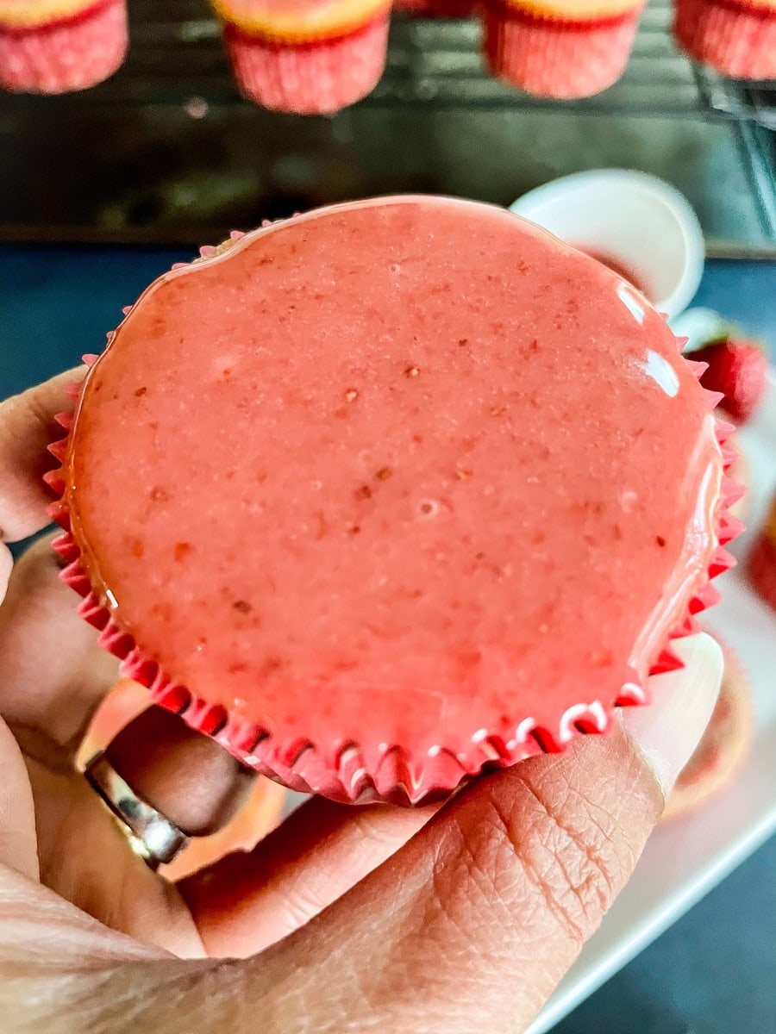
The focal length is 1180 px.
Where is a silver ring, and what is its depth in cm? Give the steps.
Pixel: (135, 816)
Edge pixels: (89, 761), (172, 859)
Size in pixels = √((172 − 89)² + (859 − 761)²) = 128 px
Real size ≈ 1.7 cm
Distance = focal length × real size / size in pixels = 1180 × 1.7 / 128 = 15.7 cm
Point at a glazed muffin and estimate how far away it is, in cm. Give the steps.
Pixel: (395, 497)
Edge pixels: (53, 507), (731, 487)
Size in pixels = √((731 − 53)² + (507 − 487)²) = 678 px
Real size ≈ 6.4 cm
Distance = focal length × real size / size in pixels = 1180 × 6.4 / 678 = 11.1 cm
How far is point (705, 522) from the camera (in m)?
0.115
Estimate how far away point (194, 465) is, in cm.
11.2
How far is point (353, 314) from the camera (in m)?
0.118
